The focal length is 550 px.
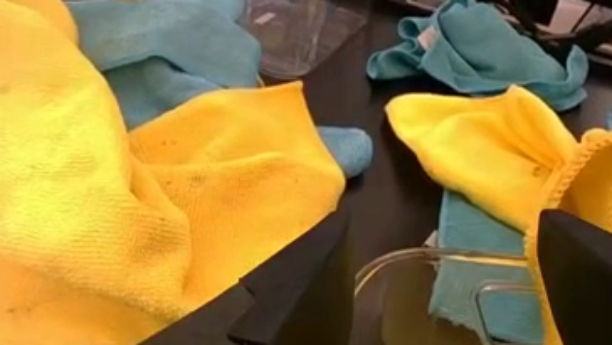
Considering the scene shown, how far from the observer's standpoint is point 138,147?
1.077 ft

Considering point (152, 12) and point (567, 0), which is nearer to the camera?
point (152, 12)

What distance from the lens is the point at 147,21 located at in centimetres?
36.7

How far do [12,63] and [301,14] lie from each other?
0.232 metres

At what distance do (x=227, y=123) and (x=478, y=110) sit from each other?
21.9 centimetres

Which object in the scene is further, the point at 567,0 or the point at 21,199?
the point at 567,0

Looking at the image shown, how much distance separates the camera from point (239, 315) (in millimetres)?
67

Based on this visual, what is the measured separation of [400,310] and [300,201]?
0.264 feet

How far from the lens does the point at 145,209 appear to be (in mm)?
246

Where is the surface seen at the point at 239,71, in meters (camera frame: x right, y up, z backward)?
(-0.044, 0.070, -0.386)

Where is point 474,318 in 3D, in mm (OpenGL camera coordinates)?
(90, -78, -282)

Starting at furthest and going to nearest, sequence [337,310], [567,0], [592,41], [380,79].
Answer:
[567,0] → [592,41] → [380,79] → [337,310]

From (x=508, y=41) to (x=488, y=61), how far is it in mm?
37

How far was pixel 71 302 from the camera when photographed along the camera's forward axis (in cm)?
24.5

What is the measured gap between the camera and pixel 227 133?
1.108 feet

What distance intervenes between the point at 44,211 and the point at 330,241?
0.651ft

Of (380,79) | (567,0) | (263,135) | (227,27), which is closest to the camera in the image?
(263,135)

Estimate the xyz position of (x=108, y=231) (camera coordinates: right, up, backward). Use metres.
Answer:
(-0.079, -0.024, -0.238)

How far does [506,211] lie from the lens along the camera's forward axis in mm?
348

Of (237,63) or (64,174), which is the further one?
(237,63)

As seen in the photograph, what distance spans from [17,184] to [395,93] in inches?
13.10

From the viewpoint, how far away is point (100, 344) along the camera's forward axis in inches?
9.47

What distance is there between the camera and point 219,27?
15.43 inches
